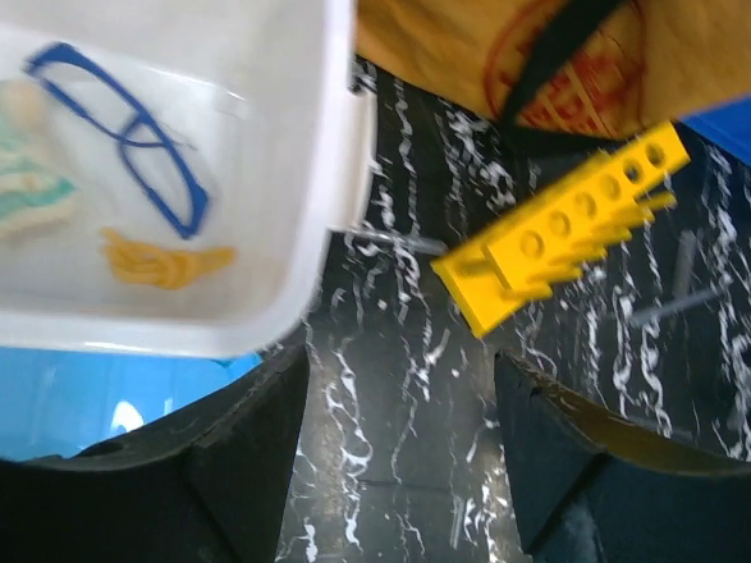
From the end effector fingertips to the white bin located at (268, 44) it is 26.3 centimetres.
